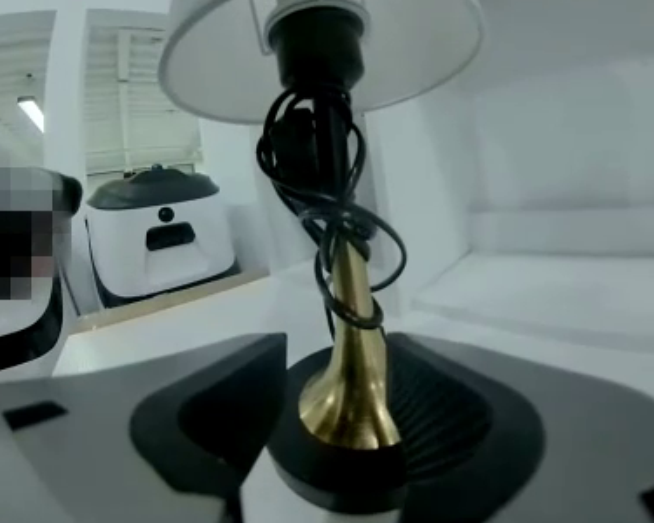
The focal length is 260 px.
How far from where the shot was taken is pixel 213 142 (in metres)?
1.255

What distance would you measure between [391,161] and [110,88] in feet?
11.618

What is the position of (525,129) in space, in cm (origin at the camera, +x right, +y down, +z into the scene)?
(29.8, -18.0, 30.3)

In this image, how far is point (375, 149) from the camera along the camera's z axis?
0.249m

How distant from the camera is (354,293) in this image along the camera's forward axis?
0.123 metres

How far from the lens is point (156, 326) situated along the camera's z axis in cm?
33.9

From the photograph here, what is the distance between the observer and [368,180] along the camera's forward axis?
263mm

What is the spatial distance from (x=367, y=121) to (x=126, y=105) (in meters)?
3.896

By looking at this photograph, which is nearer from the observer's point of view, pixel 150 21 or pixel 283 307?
pixel 283 307

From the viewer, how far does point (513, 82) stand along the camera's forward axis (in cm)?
28.7

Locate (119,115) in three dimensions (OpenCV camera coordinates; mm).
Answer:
(-2769, -1783, 2559)

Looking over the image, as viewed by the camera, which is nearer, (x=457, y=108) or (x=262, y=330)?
(x=262, y=330)

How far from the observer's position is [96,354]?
0.881ft

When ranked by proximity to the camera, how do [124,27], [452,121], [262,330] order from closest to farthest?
[262,330] < [452,121] < [124,27]

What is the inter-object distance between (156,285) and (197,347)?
64.6 cm

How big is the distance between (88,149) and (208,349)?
403.1cm

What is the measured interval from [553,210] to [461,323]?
23.3 cm

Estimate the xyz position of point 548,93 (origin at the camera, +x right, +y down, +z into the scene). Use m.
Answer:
(0.321, -0.220, 0.259)

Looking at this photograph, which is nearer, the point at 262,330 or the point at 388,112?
the point at 388,112

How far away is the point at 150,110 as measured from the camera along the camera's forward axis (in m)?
2.834

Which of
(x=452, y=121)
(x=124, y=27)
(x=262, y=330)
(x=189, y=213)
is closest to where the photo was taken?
(x=262, y=330)

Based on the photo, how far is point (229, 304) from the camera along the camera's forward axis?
40.0cm

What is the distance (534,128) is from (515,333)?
0.963 feet
